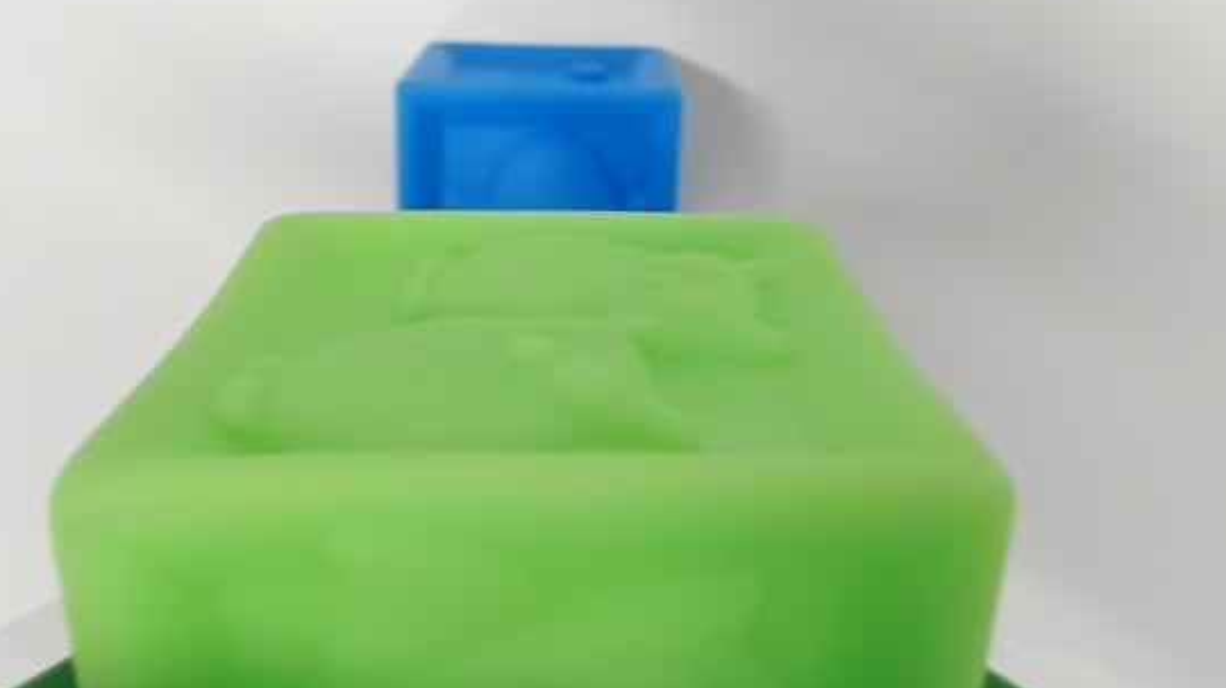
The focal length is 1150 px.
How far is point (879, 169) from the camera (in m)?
0.271
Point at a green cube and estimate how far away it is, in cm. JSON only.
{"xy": [618, 505], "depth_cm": 6.9}
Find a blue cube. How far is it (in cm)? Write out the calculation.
Pixel: (507, 126)
Endpoints: (398, 124), (679, 127)
Size in pixels = √((679 - 398)² + (127 - 124)²) = 281 px
Real size ≈ 5.3 cm
Distance from the camera = focal length · real size / size in pixels = 1150 · 5.3 / 281 = 21.7 cm
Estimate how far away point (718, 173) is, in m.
0.272
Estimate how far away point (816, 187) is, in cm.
27.2
